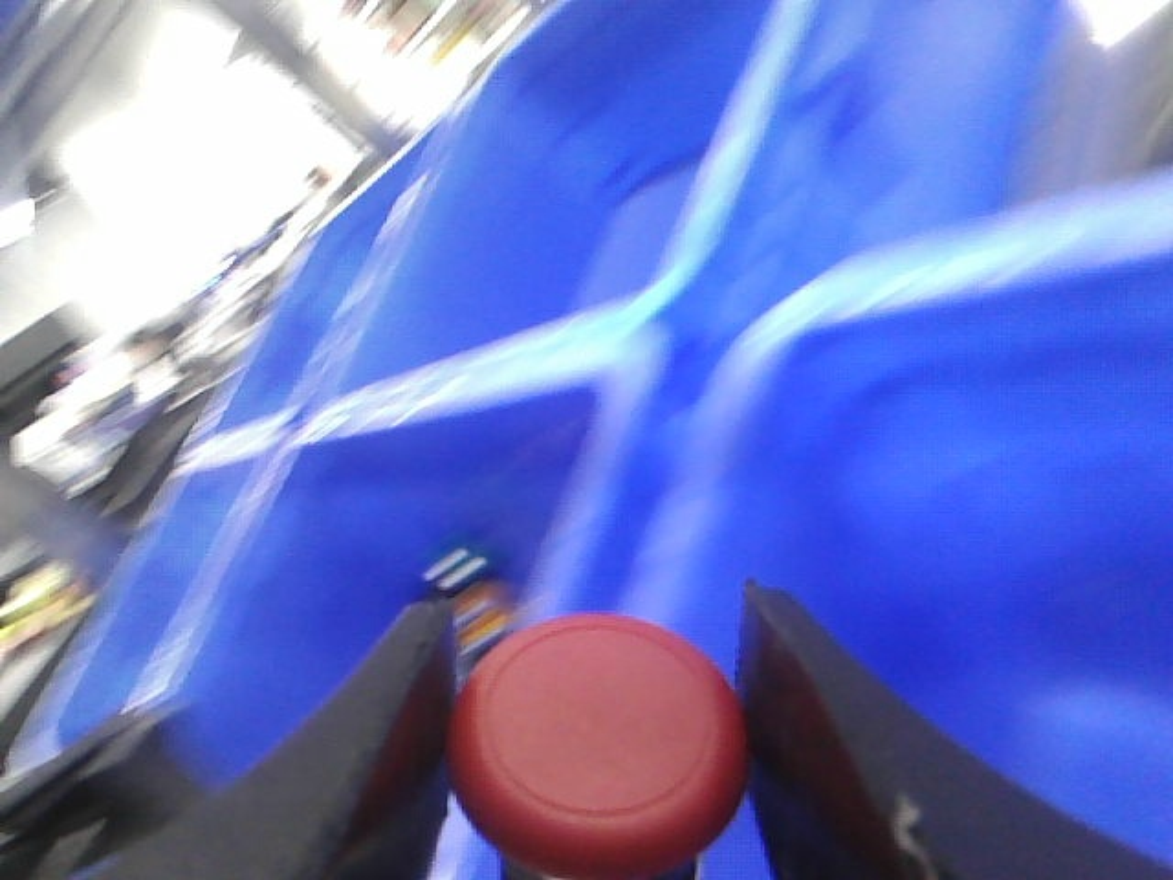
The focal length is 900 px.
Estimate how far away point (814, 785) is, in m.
0.085
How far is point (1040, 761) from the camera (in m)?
0.295
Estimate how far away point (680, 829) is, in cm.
9.1
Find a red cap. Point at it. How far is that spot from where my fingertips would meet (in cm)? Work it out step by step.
Where the fingertips would meet: pixel (603, 666), depth ≈ 11.7 cm
Red cap: pixel (596, 743), depth ≈ 9.6 cm
Ahead = object depth - fingertip depth = 9.6 - 11.7 = -2.1 cm
Right of the fingertips ≈ -0.1 cm
Down from the fingertips ≈ 0.2 cm
Straight-line distance = √(ahead² + right² + down²) = √((-2.1)² + (-0.1)² + 0.2²) = 2.1 cm
